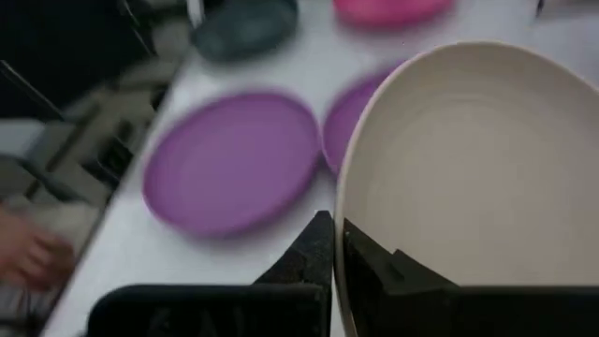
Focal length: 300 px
[request] Out of the spot at pixel column 409, row 221 and the spot at pixel column 409, row 41, which one is the farther away?
[reply] spot at pixel column 409, row 41
[request] Which is closer to where the photo was taken from, the spot at pixel column 566, row 126 or the spot at pixel column 265, row 151?
[reply] spot at pixel column 566, row 126
[request] does the spot at pixel column 350, row 121 sit further than 19cm away from the lens
[reply] yes
[request] Measure the straight-line distance from the spot at pixel column 566, row 126 to the spot at pixel column 350, row 121. (in centimeters) Just the number.
[reply] 19.2
[request] Where along the depth axis is the spot at pixel column 482, row 135, counting from the camera in centimeters? Just the number.
[reply] 15.0
[request] What distance is there between the spot at pixel column 487, row 145 and the spot at pixel column 265, row 151 in centimeters? Just the number.
[reply] 22.8
[request] What's the depth to the spot at pixel column 487, row 145 in centimeters? Just the number.
[reply] 15.0
